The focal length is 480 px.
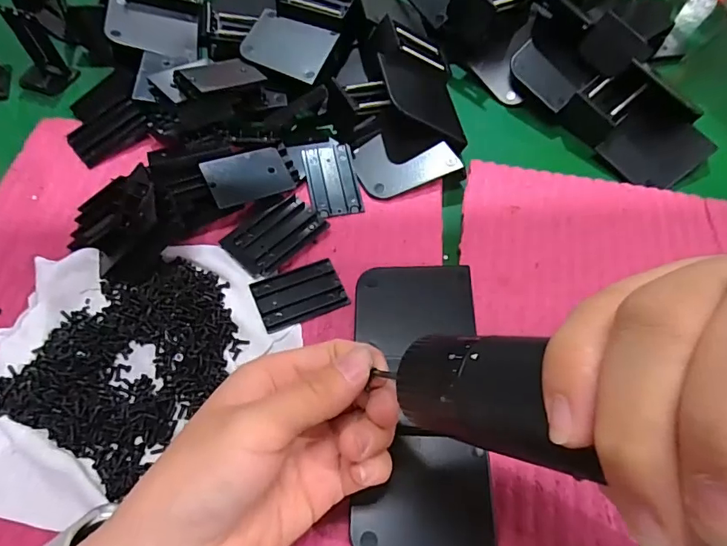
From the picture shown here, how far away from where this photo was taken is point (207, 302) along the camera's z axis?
0.289m

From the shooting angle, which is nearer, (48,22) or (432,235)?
(432,235)

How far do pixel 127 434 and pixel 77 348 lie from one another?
0.193 ft

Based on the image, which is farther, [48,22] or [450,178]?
[48,22]

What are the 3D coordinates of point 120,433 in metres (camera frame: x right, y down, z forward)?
(-0.129, 0.085, 0.257)

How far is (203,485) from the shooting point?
0.555 feet

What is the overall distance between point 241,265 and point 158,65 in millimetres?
187

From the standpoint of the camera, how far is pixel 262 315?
29.2 centimetres

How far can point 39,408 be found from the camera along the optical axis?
257 mm

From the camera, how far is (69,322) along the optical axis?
11.26 inches

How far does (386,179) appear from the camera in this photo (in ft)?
1.146

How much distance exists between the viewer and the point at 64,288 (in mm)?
291

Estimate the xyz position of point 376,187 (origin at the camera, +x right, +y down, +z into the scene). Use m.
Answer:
(0.009, -0.061, 0.346)

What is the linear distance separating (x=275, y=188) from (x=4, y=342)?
0.183 m

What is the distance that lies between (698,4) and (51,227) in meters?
0.624

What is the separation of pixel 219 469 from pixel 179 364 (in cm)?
11.8

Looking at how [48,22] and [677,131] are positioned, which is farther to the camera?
[48,22]

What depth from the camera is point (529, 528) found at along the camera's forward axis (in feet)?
0.813

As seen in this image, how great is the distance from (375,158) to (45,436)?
0.264 meters

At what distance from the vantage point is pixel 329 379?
7.73 inches

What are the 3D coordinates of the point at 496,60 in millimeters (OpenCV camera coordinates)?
(112, -180, 409)

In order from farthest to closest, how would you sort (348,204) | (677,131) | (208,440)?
(677,131) → (348,204) → (208,440)

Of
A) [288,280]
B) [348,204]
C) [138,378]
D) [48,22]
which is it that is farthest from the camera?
[48,22]
